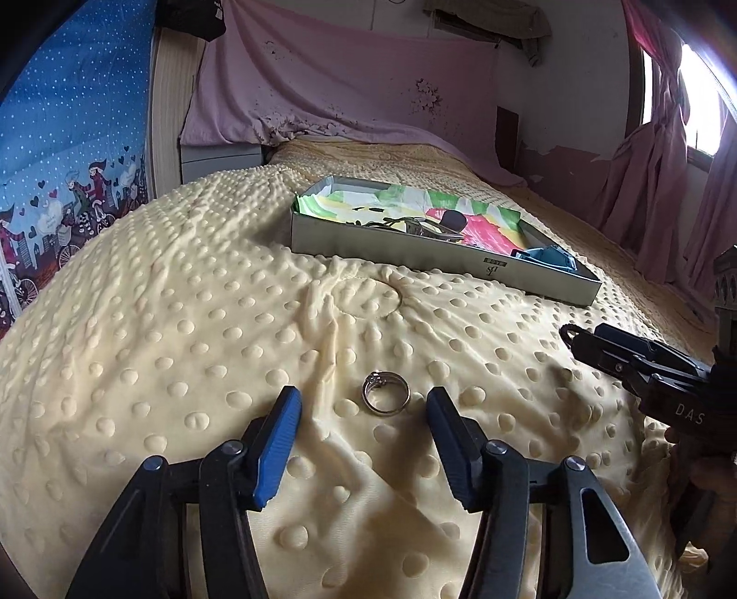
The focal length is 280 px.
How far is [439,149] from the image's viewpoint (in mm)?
1076

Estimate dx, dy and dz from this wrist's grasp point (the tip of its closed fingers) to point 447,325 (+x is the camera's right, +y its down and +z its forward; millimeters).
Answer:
(50, -32, 34)

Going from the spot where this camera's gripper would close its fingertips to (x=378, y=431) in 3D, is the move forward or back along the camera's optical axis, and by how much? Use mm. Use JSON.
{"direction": "back", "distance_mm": 18}

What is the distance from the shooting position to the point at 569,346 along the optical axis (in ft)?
0.610

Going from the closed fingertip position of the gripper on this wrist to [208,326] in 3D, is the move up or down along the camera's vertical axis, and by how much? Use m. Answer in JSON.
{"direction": "up", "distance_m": 0.031}

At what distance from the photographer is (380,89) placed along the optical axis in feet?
3.881

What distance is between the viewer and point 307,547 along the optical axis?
0.069 meters

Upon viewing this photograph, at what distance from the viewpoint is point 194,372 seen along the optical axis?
12.0cm

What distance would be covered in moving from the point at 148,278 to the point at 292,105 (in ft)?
4.456

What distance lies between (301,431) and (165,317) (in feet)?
0.372

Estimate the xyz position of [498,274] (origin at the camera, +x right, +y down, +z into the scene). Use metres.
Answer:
(0.126, -0.043, 0.243)

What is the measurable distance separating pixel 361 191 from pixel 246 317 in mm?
347

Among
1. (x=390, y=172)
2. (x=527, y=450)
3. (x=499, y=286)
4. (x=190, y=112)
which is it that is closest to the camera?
(x=527, y=450)

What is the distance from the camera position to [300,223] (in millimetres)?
224

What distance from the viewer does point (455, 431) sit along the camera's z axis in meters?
0.085

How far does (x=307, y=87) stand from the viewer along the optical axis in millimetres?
1053

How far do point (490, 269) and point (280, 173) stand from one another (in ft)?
1.501

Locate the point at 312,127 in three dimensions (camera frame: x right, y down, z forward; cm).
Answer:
(-23.4, -87.8, 105.8)

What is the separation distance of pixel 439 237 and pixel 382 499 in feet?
0.677

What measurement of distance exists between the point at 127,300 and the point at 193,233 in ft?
0.361

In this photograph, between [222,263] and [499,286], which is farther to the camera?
[499,286]

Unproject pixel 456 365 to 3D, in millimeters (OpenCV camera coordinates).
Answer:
(48, 23, 140)

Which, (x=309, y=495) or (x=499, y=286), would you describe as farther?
(x=499, y=286)

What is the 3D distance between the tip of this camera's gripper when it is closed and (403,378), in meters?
0.021

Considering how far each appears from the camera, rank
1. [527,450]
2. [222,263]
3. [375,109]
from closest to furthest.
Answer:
[527,450] → [222,263] → [375,109]

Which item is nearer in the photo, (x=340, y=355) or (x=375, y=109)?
(x=340, y=355)

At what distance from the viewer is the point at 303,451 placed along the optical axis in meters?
0.100
